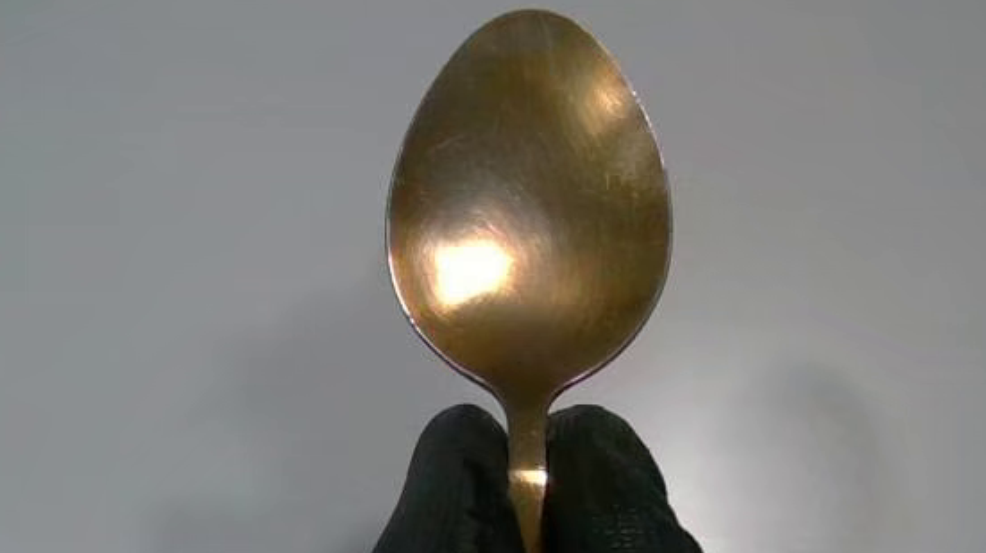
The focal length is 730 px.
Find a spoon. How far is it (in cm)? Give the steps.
Location: (525, 210)
Edges: (387, 233), (634, 336)
Span in pixels = sqrt((634 - 387)^2 + (336 - 233)^2) = 268 px
Actual span: about 3.9 cm
Depth = focal length * actual span / span in pixels = 730 * 3.9 / 268 = 10.6 cm
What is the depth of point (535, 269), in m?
0.10
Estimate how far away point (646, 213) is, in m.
0.11
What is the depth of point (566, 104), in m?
0.10
